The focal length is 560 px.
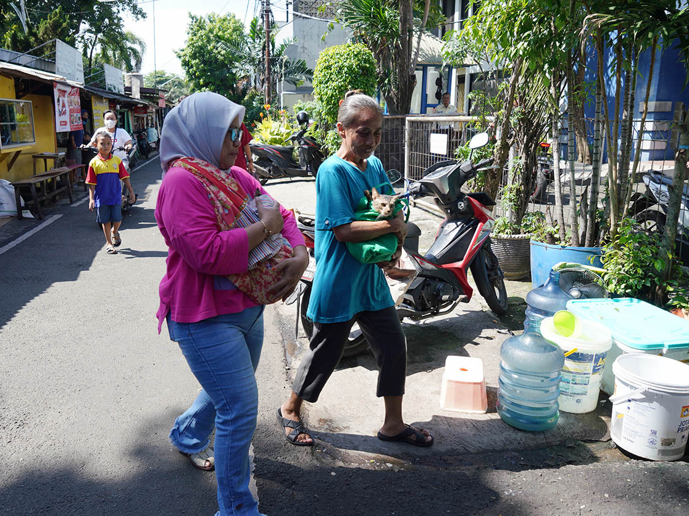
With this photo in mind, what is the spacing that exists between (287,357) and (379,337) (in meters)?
1.67

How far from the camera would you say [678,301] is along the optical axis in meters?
4.29

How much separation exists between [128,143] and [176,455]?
9.64 meters

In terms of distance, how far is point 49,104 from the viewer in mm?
16061

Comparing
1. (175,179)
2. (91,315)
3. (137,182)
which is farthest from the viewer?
(137,182)

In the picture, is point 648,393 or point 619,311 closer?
point 648,393

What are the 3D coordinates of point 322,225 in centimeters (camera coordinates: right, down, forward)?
(-11, -17, 295)

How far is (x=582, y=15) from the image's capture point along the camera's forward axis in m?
4.49

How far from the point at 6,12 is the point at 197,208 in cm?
3027

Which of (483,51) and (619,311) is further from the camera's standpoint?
(483,51)

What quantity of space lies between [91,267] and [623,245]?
620cm

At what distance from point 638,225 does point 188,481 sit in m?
4.25

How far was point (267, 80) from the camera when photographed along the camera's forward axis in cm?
2382

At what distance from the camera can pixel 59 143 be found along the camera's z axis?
1710cm

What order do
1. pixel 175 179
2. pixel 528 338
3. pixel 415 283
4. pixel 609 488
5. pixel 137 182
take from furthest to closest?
pixel 137 182
pixel 415 283
pixel 528 338
pixel 609 488
pixel 175 179

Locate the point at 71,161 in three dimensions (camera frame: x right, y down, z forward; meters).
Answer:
(-7.56, -2.67, 15.68)

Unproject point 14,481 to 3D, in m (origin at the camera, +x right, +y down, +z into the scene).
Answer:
(-1.70, 1.15, 2.93)

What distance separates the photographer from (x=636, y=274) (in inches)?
178

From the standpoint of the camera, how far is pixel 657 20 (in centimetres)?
396

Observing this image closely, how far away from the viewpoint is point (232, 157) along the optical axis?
2.34 m

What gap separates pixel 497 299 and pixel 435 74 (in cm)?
1944

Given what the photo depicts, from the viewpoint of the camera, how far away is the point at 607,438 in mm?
3383

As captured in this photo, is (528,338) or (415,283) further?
(415,283)
